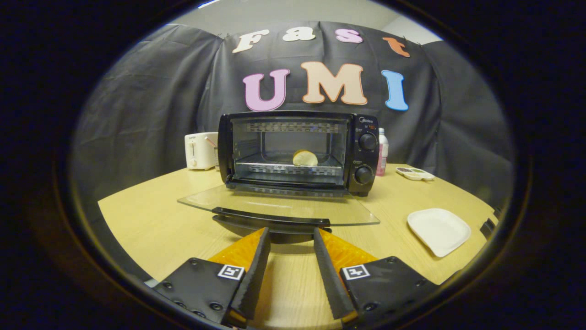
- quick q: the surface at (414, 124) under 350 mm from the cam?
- Nope
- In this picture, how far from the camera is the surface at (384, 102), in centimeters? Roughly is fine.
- I'd say 63 cm.
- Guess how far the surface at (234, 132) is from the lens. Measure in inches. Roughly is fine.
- 12 in from the camera.
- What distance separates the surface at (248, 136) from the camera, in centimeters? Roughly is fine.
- Roughly 40 cm from the viewpoint.
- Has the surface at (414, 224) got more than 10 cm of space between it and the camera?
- Yep
